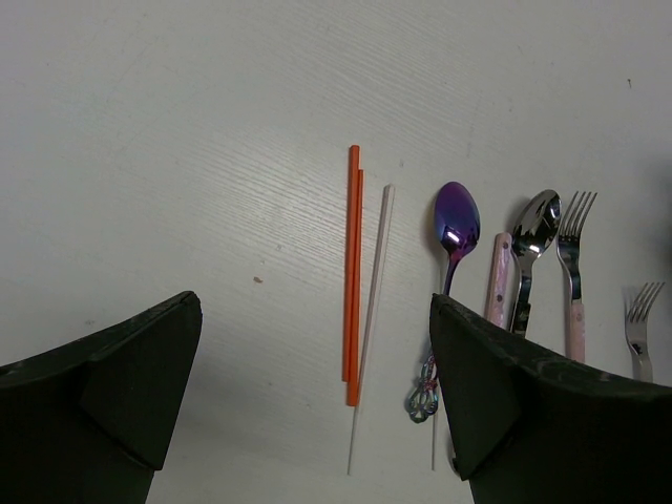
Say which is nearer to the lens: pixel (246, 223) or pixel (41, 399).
Pixel (41, 399)
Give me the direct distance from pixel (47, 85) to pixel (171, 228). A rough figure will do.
Around 5 in
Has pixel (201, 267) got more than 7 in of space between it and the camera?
Yes
